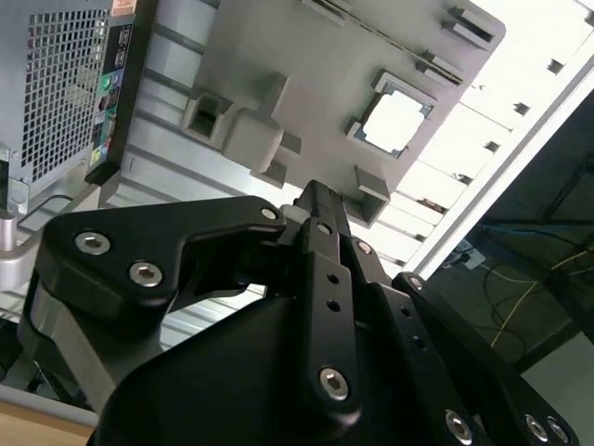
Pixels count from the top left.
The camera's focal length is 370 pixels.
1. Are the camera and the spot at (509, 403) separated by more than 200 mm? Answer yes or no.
No
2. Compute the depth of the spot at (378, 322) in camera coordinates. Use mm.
I'd estimate 92 mm.
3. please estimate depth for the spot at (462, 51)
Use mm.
The spot at (462, 51) sits about 303 mm away.
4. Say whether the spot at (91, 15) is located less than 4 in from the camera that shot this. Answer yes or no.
No
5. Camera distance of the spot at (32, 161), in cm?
23.5 cm or so.
